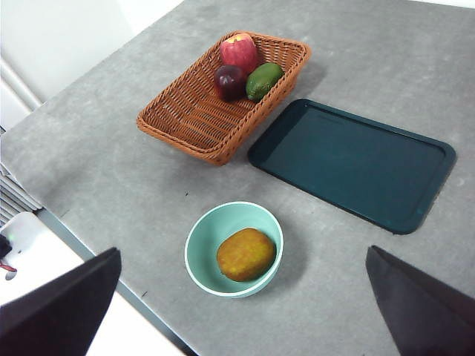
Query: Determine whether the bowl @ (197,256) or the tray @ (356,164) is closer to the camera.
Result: bowl
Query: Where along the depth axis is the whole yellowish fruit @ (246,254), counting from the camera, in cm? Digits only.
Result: 39.4
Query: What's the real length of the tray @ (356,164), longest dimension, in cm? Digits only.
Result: 26.9
